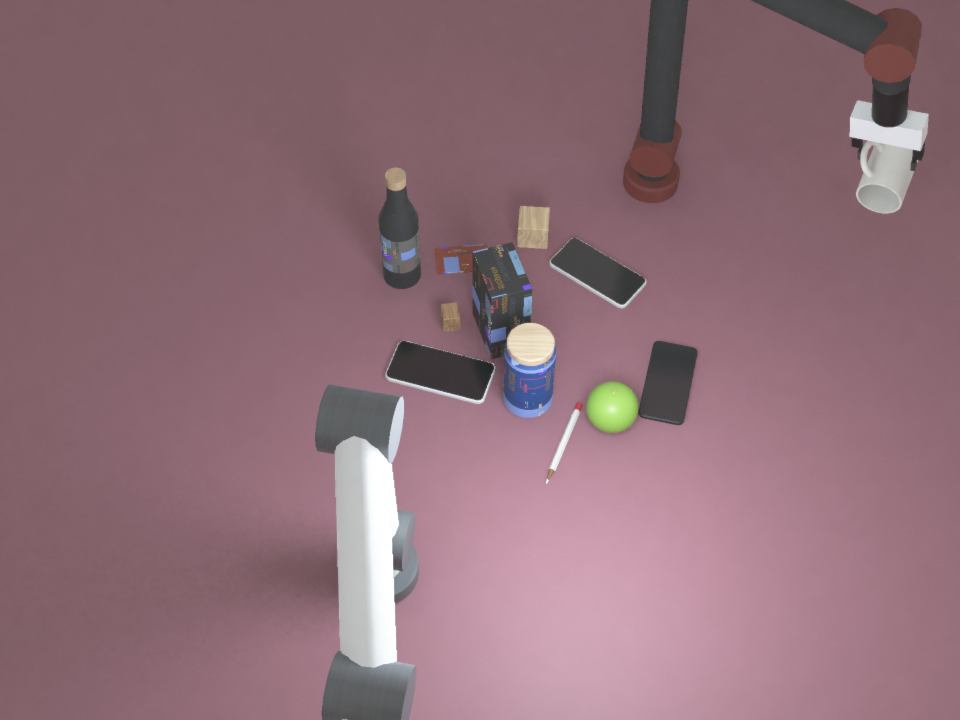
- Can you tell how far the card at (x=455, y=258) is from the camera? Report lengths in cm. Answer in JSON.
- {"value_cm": 236}
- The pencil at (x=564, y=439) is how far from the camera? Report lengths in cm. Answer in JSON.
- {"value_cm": 215}
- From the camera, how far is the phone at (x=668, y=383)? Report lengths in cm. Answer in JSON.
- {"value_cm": 221}
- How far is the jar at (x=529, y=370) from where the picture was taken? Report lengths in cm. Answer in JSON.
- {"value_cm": 208}
